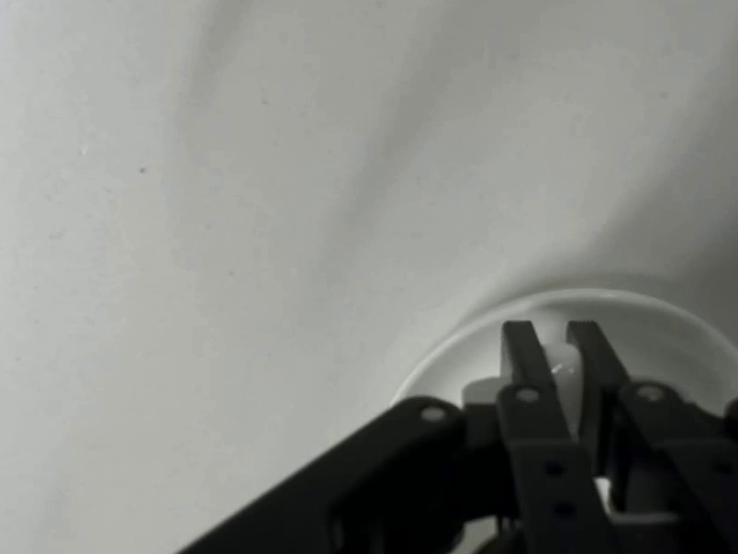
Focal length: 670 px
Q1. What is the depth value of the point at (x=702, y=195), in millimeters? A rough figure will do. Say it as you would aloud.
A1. one hundred eighty-one millimetres

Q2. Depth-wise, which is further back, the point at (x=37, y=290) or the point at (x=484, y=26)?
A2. the point at (x=37, y=290)

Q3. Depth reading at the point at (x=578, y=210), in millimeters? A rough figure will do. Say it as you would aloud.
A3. one hundred eighty-five millimetres

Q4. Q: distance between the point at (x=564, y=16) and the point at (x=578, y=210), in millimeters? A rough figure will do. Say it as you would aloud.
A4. fifty-two millimetres

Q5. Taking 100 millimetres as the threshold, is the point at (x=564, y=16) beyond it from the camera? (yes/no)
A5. yes

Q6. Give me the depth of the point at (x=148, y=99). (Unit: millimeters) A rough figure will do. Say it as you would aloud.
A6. one hundred eighty-two millimetres

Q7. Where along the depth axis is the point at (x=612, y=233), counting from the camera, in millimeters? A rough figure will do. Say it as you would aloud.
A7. one hundred eighty-eight millimetres

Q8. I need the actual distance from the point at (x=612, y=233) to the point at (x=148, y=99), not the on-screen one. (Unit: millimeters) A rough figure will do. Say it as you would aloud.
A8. one hundred thirty-one millimetres

